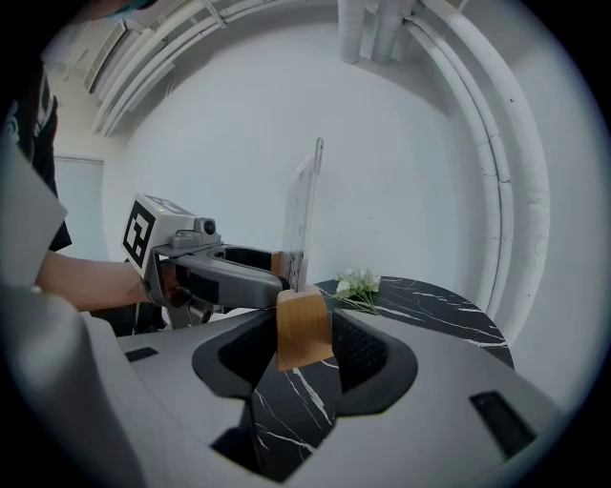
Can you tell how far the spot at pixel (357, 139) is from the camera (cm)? Its depth is about 59.0 cm.
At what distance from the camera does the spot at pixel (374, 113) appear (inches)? Estimated at 21.6 in.
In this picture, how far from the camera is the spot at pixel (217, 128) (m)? Looks like 0.668 m.
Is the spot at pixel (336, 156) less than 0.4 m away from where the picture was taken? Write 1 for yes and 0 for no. 0
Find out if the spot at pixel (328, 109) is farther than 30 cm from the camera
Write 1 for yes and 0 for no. 1
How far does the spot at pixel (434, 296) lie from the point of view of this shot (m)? Somewhere near 0.385 m.
